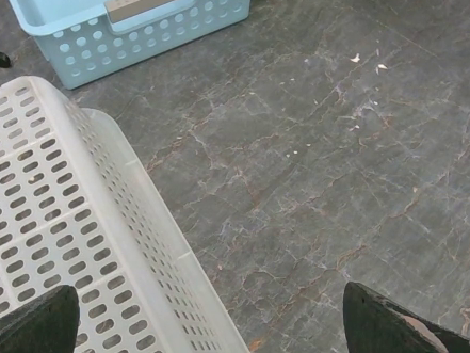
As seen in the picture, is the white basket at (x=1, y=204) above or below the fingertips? Above
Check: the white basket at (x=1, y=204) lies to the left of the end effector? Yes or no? Yes
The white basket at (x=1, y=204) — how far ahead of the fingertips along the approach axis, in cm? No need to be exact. 11 cm
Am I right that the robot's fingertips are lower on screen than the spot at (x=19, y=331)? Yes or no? No
